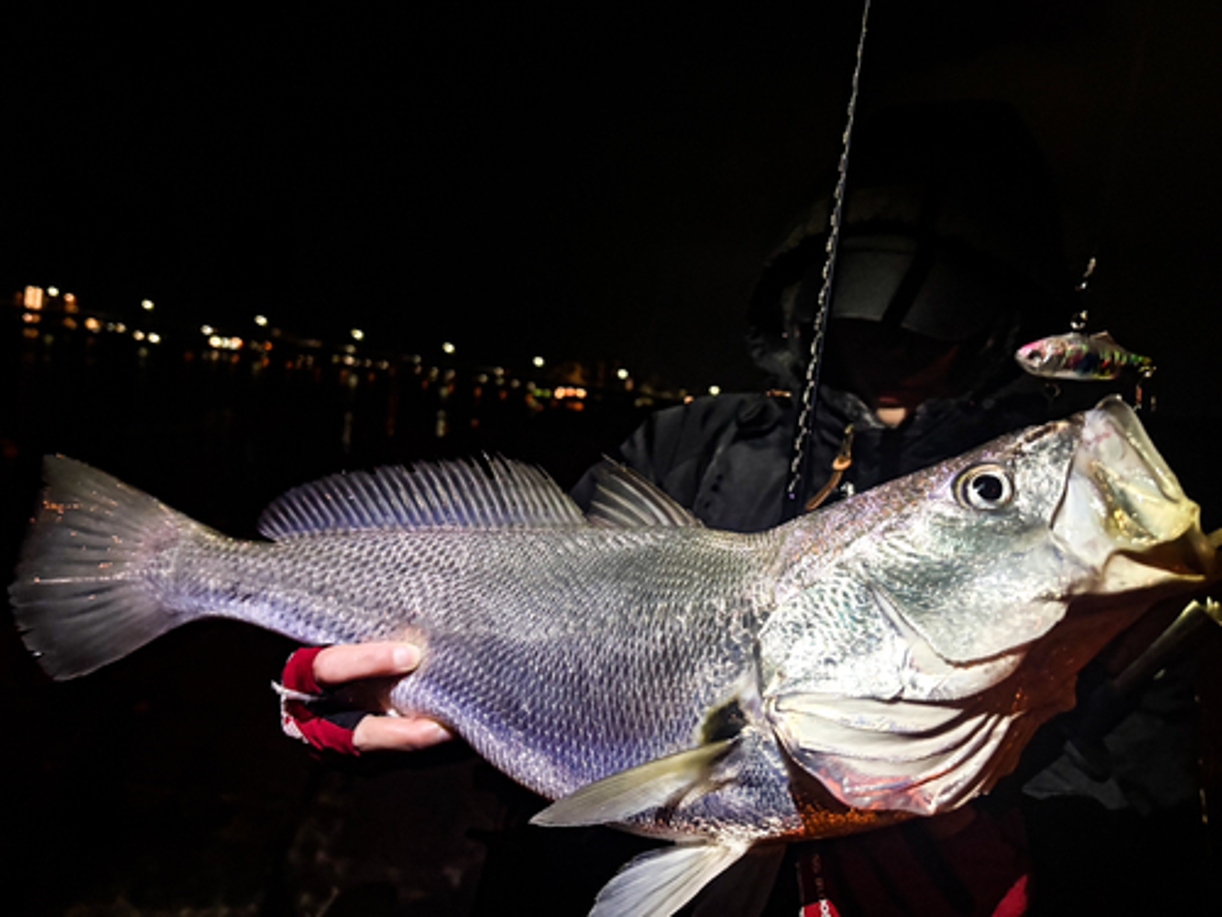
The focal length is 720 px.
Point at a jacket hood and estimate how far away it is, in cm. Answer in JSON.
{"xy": [925, 245], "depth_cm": 52.6}
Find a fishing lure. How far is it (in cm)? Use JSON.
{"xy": [1081, 358], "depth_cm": 45.2}
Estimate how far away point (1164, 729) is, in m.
0.430
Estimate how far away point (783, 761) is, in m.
0.314
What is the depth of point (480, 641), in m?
0.400
